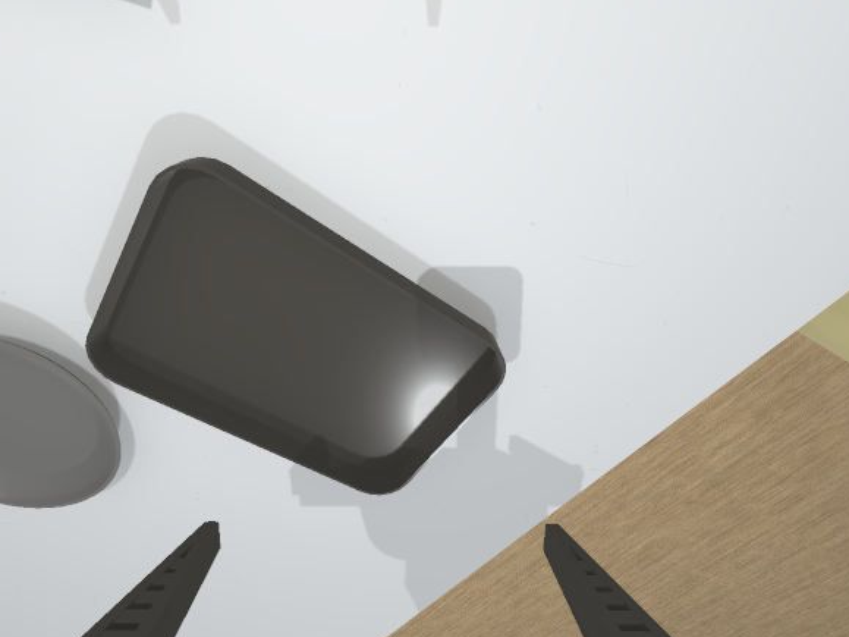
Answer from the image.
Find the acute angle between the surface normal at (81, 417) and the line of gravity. 0 degrees
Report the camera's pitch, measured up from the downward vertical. 28 degrees
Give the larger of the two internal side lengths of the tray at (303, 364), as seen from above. 8 inches
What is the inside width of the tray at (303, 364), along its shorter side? 5 inches
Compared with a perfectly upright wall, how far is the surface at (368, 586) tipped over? 90 degrees
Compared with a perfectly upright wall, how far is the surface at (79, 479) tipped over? 58 degrees
